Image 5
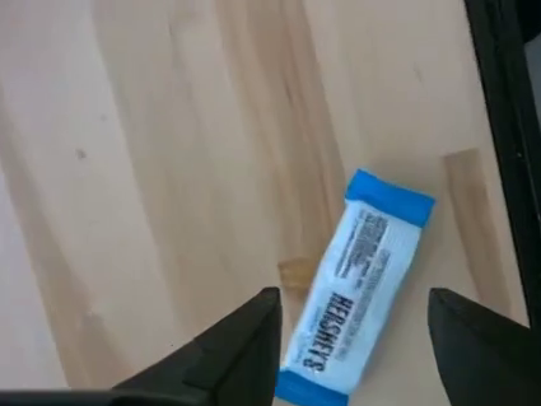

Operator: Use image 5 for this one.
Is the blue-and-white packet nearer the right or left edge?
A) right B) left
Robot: A
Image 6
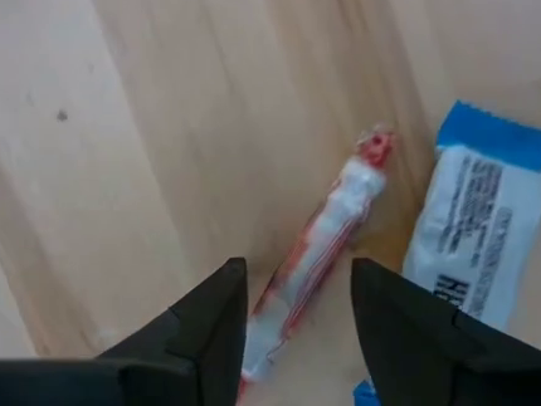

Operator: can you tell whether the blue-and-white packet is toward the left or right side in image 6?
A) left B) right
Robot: B
